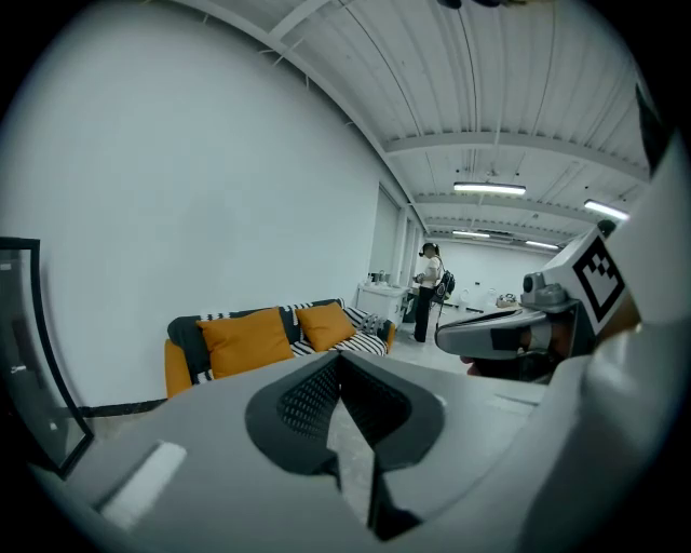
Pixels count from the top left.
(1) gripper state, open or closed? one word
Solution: Closed
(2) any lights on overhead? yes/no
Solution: Yes, they're on.
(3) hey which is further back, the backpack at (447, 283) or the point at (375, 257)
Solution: point at (375, 257)
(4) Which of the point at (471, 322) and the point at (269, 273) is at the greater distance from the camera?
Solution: point at (269, 273)
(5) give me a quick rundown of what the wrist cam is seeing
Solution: A fisheye view of a large white room with a ribbed ceiling and strip lights. Dark gripper fingers are in the foreground, with a couch along the left wall. Further back, a person stands near a white cabinet, and part of a white device with a black-and-white square marker is on the right.
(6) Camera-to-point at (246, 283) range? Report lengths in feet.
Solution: 3.2
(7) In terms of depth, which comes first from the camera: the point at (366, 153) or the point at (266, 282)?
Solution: point at (266, 282)
